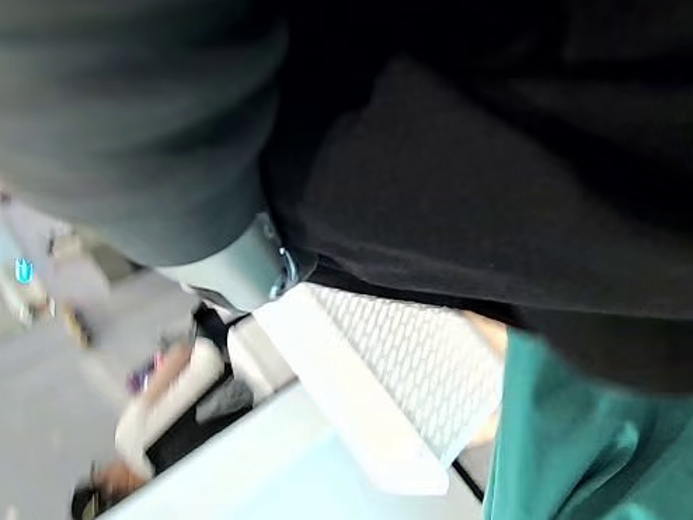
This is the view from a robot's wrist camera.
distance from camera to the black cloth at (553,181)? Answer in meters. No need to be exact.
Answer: Around 0.08 meters.
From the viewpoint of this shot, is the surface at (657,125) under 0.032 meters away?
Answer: No
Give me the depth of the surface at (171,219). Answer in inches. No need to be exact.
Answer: I'd estimate 3 inches.
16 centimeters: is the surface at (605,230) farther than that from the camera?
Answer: No
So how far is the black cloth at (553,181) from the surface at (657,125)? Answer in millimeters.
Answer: It's about 22 millimeters.
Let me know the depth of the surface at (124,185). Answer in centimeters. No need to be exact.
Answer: Maybe 6 centimeters.
